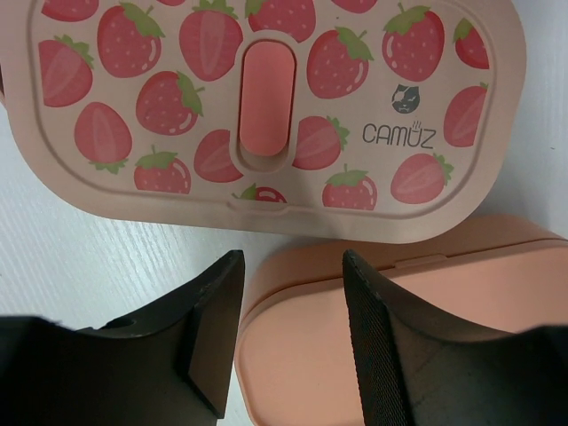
How far away from the viewer does the spot at (236,130) sit in mm?
Answer: 127
Give the depth of the spot at (77,41) relative to the camera. (Unit: mm)
Answer: 118
How far does the spot at (357,85) lie from the point of view of this shot in mm?
Answer: 123
